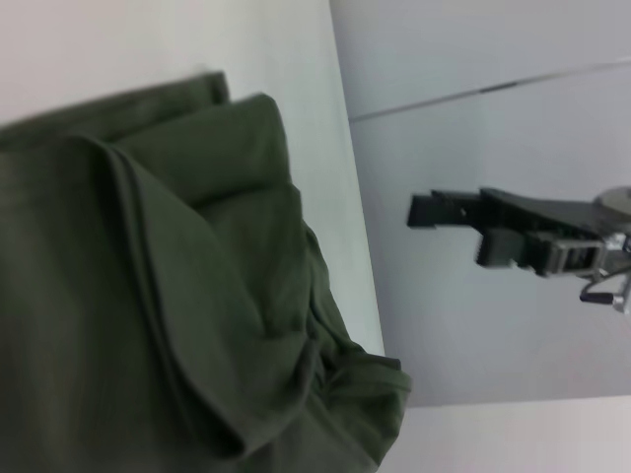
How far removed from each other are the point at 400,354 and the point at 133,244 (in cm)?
59.9

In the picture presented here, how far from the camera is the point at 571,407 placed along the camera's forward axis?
776mm

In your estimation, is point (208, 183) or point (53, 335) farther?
point (208, 183)

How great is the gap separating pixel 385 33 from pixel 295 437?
1.872 feet

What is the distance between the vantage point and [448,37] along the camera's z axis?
705mm

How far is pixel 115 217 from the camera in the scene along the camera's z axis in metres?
0.227

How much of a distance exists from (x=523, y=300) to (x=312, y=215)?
323 mm

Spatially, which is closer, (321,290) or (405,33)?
(321,290)

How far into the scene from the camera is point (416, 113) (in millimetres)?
729

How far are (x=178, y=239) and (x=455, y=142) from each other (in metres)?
0.544

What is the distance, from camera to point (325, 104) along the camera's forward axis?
0.641m

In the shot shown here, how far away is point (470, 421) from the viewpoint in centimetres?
80.8

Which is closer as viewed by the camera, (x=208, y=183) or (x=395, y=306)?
(x=208, y=183)

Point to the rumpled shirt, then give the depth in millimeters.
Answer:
(168, 296), 224 millimeters

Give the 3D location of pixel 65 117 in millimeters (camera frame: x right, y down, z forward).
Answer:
(-98, -50, 244)

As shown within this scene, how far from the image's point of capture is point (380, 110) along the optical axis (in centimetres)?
74.1

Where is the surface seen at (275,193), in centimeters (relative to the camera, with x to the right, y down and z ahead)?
(-1.9, -2.7, 35.1)

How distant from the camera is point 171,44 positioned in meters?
0.342
